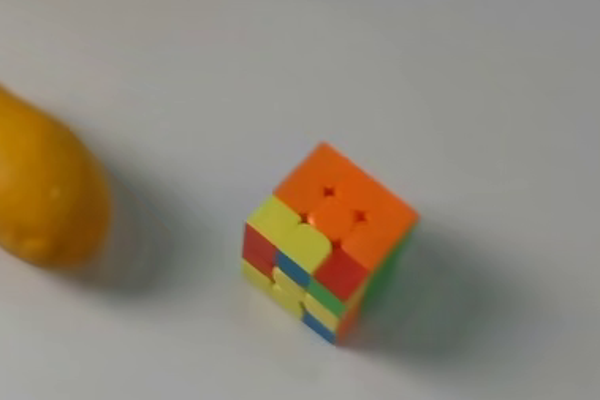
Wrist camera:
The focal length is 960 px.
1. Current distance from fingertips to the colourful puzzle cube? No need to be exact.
It's 28 centimeters.
